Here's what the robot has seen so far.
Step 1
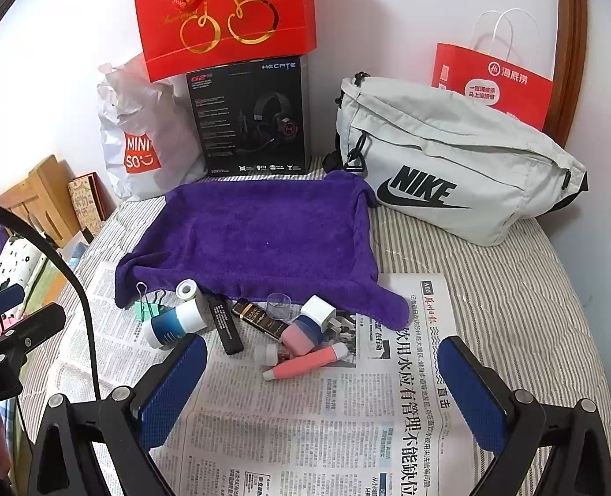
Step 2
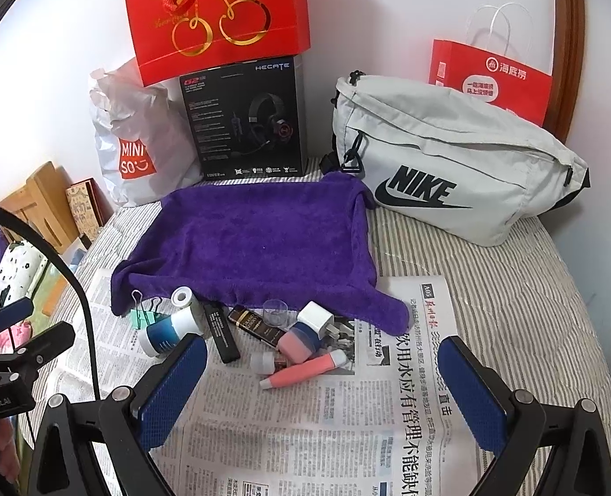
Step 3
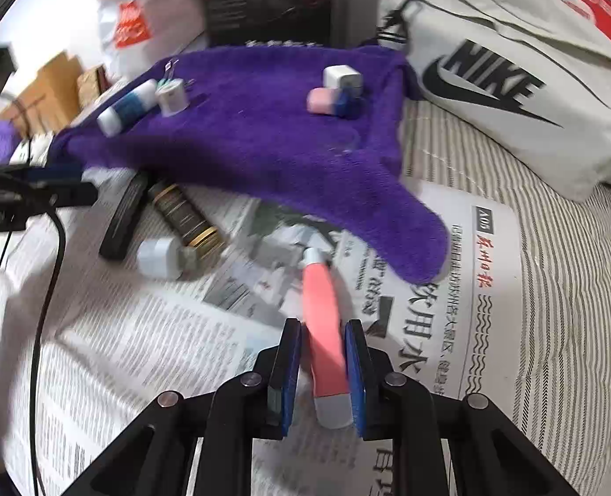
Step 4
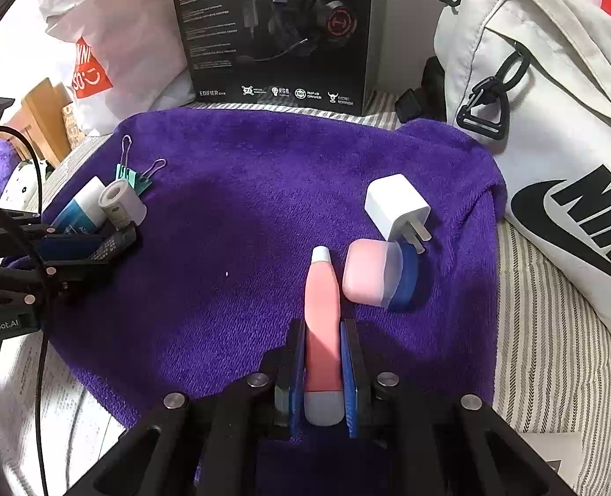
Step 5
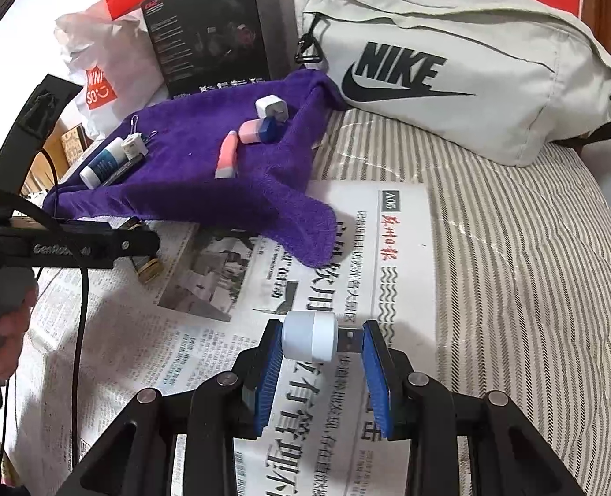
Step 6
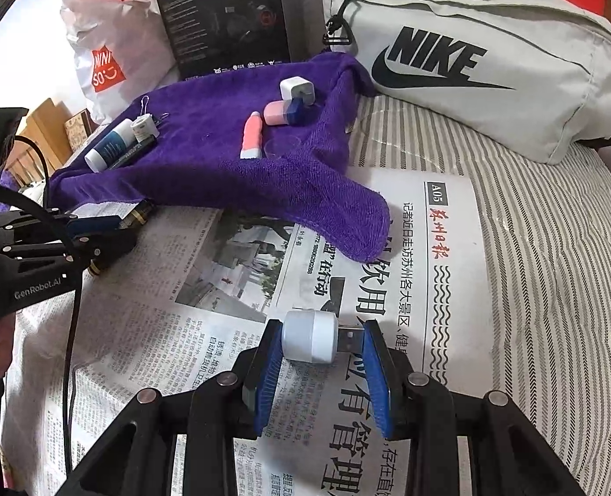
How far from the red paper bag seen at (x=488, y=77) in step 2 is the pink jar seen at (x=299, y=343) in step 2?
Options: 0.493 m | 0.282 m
0.493 m
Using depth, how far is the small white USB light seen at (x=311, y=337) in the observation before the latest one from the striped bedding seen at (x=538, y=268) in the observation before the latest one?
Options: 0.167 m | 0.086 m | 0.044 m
0.167 m
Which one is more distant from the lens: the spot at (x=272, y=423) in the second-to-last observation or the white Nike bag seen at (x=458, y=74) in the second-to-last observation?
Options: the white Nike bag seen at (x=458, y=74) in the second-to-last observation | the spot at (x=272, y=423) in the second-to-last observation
the white Nike bag seen at (x=458, y=74) in the second-to-last observation
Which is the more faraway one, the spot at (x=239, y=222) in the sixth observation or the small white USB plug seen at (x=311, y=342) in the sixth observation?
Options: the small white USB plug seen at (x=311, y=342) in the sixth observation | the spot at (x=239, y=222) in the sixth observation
the spot at (x=239, y=222) in the sixth observation
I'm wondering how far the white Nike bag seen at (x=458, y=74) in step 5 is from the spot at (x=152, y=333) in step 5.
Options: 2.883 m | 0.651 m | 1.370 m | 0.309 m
0.309 m
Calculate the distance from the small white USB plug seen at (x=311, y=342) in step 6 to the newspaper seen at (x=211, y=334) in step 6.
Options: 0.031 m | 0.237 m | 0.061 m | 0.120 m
0.061 m
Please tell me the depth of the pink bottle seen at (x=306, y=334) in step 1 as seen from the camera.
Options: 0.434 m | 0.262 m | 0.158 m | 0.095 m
0.262 m
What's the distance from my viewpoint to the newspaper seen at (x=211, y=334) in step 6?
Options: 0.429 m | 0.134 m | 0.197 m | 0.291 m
0.134 m
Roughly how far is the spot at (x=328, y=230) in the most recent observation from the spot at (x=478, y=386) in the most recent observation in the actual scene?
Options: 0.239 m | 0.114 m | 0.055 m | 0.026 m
0.114 m
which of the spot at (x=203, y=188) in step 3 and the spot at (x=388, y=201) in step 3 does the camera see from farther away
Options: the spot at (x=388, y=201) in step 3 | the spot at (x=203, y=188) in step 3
the spot at (x=203, y=188) in step 3
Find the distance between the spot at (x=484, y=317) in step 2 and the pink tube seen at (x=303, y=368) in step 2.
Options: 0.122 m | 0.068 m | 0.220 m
0.220 m
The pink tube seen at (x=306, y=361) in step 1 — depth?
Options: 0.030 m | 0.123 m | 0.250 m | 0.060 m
0.250 m
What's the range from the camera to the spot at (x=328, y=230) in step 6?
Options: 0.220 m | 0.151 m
0.151 m
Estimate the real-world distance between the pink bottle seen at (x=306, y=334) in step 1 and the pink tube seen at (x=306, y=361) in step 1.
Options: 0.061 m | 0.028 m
0.028 m
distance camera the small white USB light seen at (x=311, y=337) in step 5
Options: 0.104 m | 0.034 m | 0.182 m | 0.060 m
0.104 m
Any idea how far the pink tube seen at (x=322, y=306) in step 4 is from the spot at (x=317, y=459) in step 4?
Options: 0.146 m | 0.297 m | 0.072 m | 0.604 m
0.072 m
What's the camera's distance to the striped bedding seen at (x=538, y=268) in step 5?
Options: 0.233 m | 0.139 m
0.139 m
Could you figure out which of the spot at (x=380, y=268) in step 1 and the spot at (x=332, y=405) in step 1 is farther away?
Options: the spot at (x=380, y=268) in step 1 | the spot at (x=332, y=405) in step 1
the spot at (x=380, y=268) in step 1
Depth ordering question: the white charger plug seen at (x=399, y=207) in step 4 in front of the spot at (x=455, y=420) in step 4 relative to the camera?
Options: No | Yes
No
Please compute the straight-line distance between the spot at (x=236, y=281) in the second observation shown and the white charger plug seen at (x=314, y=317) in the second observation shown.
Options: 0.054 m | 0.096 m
0.096 m
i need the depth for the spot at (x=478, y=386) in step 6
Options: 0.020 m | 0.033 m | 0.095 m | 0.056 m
0.095 m
